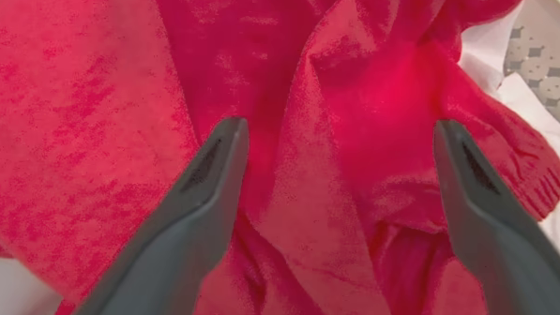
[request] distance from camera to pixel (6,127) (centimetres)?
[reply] 12.8
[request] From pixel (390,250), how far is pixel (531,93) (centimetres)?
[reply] 12.0
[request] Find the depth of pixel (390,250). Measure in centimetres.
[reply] 15.1
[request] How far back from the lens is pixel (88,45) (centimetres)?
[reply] 12.6
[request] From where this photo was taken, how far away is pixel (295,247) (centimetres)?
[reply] 13.2
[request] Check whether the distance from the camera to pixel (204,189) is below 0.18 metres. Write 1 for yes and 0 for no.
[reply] 1
